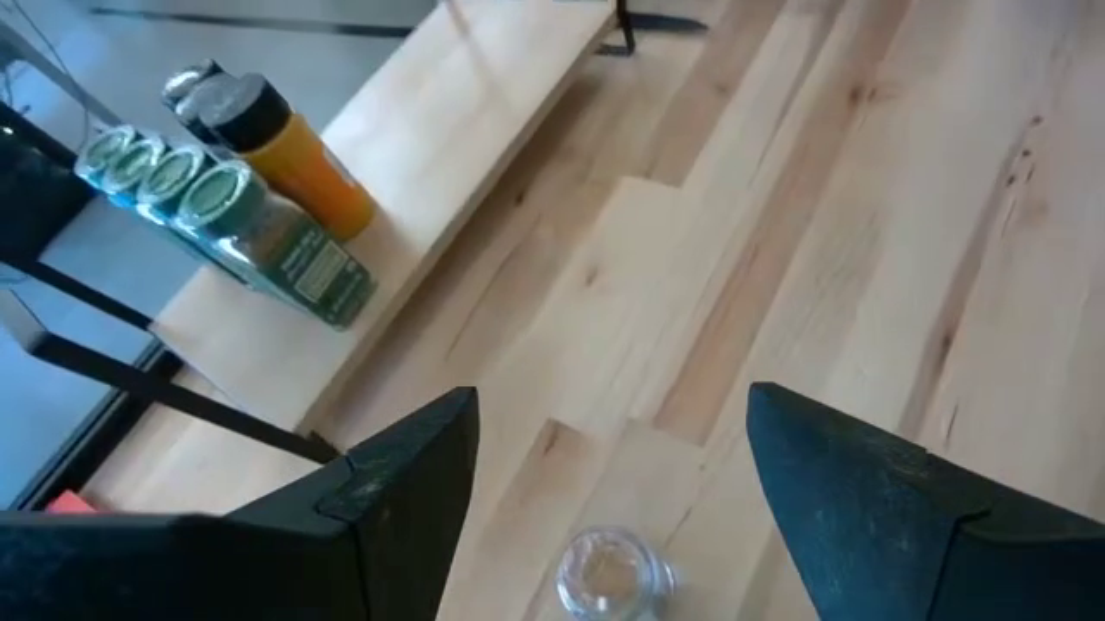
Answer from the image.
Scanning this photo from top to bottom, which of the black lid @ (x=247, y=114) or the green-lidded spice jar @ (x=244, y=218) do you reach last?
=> The green-lidded spice jar.
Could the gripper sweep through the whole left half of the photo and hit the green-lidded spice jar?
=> Yes.
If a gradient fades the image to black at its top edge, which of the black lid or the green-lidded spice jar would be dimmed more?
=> The black lid.
